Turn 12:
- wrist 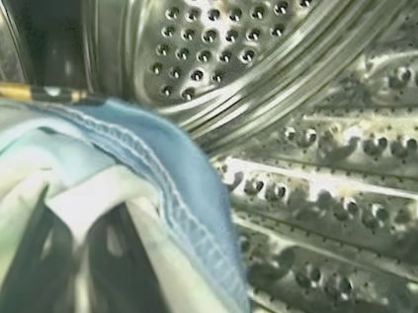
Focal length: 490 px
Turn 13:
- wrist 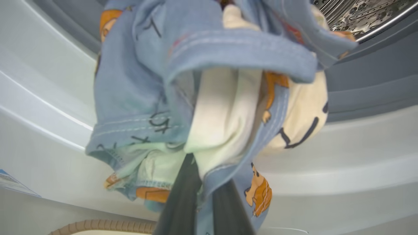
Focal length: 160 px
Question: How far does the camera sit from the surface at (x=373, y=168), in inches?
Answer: roughly 5.3 inches

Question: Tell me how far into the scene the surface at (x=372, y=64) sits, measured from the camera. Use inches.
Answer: roughly 4.7 inches

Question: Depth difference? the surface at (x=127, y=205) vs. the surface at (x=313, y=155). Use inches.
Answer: roughly 3.1 inches

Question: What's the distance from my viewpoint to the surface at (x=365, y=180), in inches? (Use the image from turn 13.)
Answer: roughly 5.4 inches

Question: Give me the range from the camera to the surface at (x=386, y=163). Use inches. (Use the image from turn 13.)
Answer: roughly 5.1 inches

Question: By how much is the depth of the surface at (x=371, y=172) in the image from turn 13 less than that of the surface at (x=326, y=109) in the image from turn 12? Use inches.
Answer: 8.7 inches

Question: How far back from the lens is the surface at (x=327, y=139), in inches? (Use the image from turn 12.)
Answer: roughly 13.7 inches

